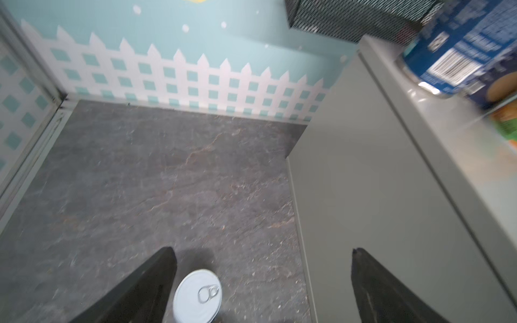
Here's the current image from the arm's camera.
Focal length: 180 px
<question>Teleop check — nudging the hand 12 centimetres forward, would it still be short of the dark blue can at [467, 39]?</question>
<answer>Yes.</answer>
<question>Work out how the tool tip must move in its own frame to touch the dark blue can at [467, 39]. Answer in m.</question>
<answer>It's 0.214 metres to the right, 0.104 metres up and 0.151 metres forward.</answer>
